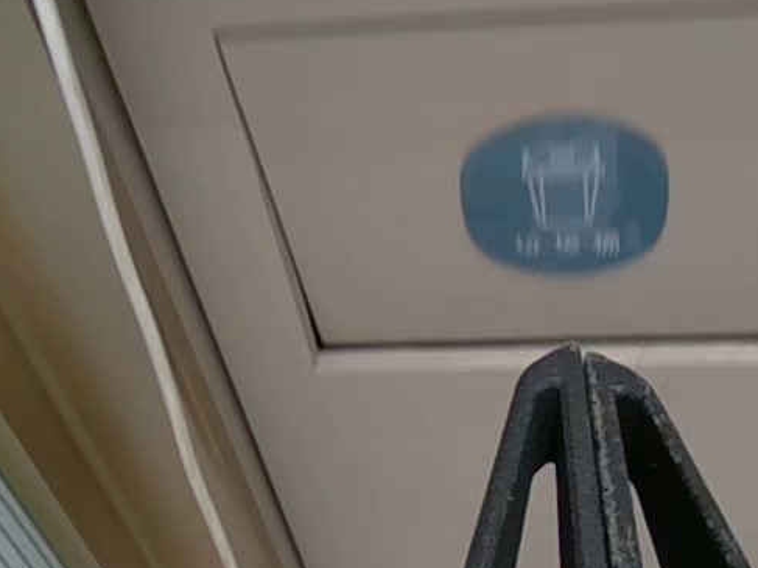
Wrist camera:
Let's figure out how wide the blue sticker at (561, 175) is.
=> The blue sticker at (561, 175): about 10 cm.
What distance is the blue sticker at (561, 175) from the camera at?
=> It's 47 cm away.
